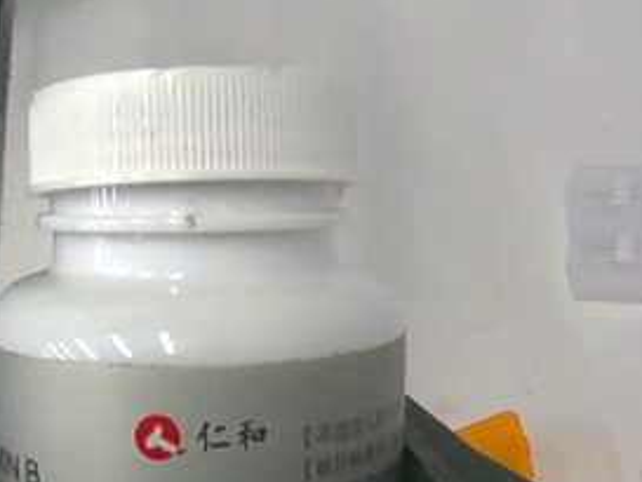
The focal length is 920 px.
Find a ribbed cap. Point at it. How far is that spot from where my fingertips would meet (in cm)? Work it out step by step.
Where the fingertips would meet: pixel (201, 397), depth ≈ 14.9 cm
Ribbed cap: pixel (194, 123), depth ≈ 9.1 cm
Forward = object depth - fingertip depth = 9.1 - 14.9 = -5.8 cm
Right of the fingertips ≈ 0.0 cm
Down from the fingertips ≈ -3.4 cm
Total distance = √(forward² + right² + down²) = √((-5.8)² + 0.0² + (-3.4)²) = 6.7 cm
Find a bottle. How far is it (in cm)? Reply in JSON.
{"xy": [198, 375], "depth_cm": 8.9}
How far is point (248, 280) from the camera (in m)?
0.094
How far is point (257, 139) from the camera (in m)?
0.093
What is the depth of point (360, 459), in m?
0.099
